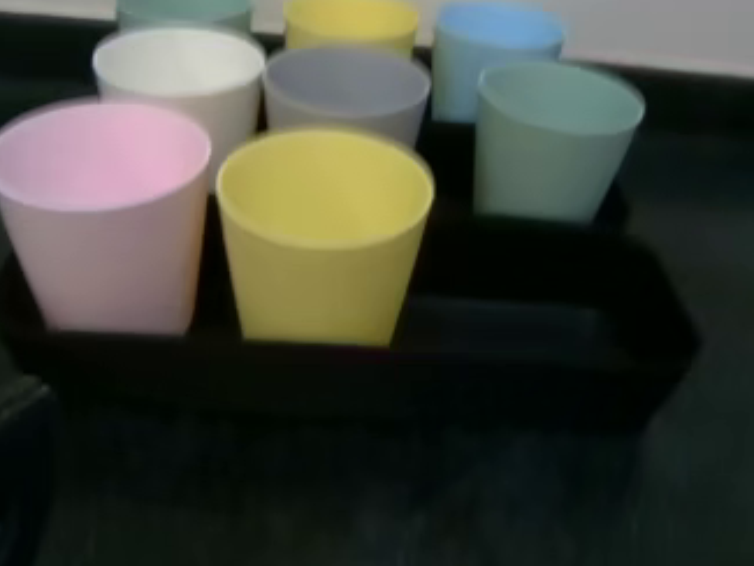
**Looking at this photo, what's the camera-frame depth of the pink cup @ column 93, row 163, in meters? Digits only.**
0.296

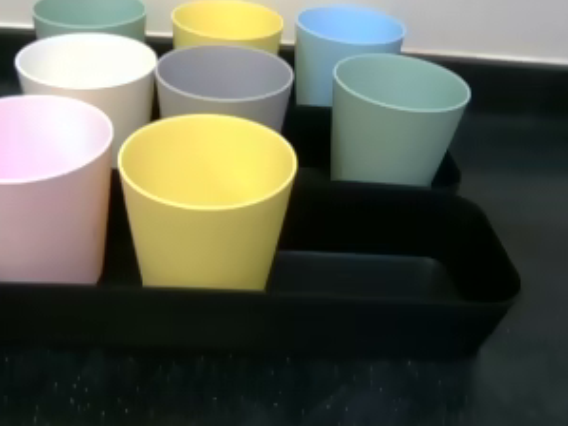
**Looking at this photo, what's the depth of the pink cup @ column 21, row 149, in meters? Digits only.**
0.297

